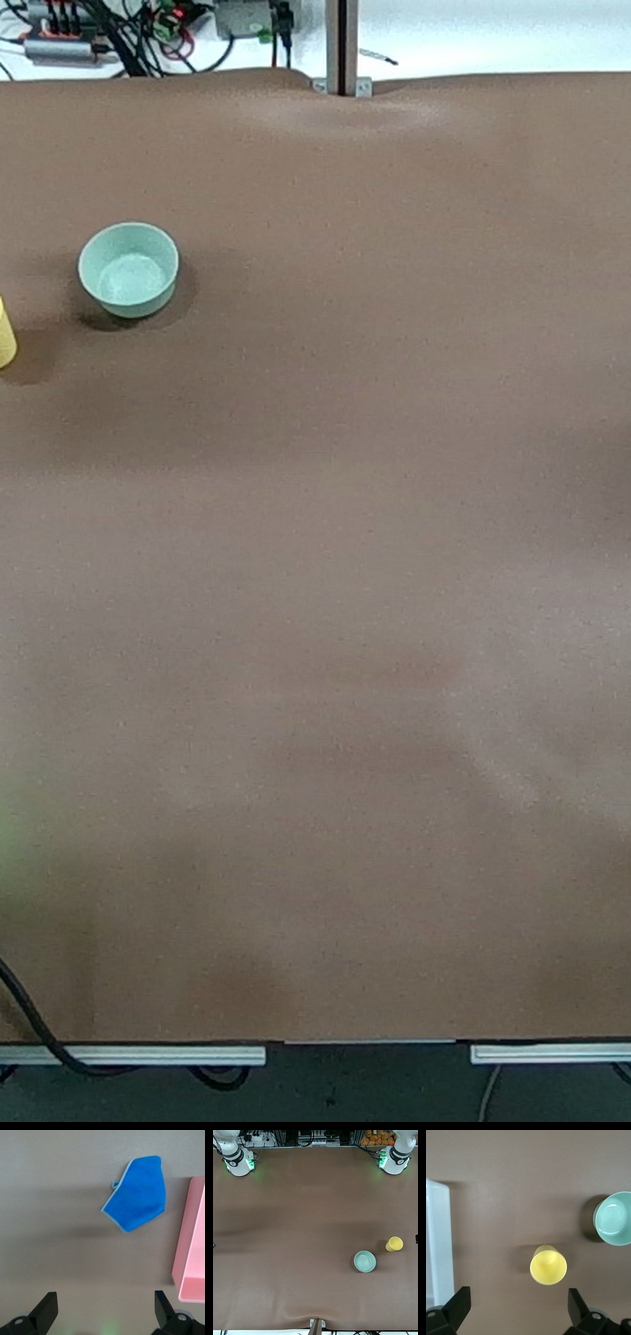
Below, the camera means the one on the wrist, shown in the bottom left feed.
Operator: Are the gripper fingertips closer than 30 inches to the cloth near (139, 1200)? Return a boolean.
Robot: true
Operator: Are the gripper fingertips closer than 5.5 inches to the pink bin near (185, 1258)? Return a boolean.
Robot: false
